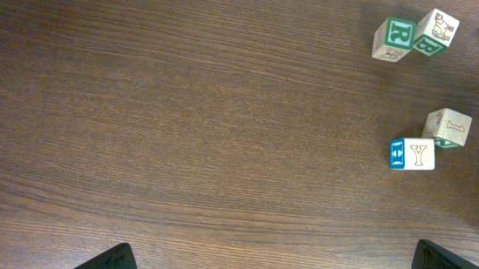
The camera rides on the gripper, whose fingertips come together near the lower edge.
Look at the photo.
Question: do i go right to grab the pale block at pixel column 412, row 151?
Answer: Yes.

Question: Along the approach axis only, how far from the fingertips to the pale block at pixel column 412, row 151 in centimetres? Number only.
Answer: 17.7

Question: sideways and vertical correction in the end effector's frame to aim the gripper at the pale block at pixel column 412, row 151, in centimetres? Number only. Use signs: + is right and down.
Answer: (13.2, 4.2)

